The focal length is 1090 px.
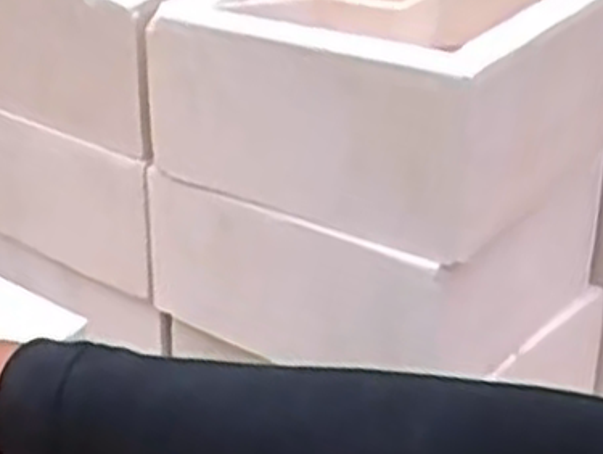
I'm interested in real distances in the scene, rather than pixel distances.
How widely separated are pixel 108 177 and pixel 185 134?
84mm

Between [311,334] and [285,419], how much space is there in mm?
225

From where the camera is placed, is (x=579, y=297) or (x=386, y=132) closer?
(x=386, y=132)

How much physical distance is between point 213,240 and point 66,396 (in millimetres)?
238

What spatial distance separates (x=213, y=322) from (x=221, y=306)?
1.5cm

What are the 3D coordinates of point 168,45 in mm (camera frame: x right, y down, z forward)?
(-71, -96, 573)

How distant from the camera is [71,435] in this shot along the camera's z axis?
392 mm

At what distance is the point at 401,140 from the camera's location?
537 mm

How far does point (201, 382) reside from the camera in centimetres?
40.9

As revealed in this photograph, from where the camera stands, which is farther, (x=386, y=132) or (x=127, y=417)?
(x=386, y=132)

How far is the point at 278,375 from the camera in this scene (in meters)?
0.416

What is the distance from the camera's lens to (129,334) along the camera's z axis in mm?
703

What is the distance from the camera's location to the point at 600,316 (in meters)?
0.716

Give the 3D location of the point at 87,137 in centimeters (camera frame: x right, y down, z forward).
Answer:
(-13.2, -5.5, 66.4)

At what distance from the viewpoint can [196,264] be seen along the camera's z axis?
0.639m

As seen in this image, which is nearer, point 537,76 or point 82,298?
point 537,76

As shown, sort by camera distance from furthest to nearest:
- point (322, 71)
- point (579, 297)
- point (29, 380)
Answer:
1. point (579, 297)
2. point (322, 71)
3. point (29, 380)

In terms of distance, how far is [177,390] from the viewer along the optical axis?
0.404 m

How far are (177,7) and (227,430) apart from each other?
256mm

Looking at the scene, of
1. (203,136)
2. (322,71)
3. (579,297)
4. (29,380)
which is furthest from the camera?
(579,297)

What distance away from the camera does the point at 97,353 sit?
0.416 meters

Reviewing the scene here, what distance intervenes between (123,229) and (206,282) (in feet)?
0.217

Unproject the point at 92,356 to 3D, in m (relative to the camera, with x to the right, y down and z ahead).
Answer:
(-0.080, 0.050, 0.412)
